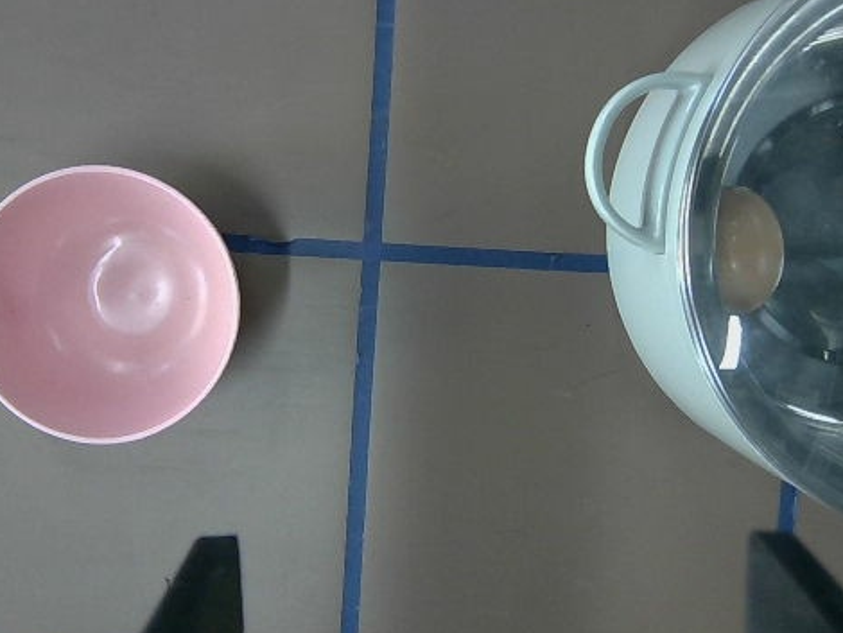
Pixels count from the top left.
Projected onto the approach axis, the distance from the fingertips to the lid at (836, 253) comes to 26.1 cm.
The end effector points straight at the lid at (836, 253) after shifting 19.5 cm to the right and 3.1 cm up.
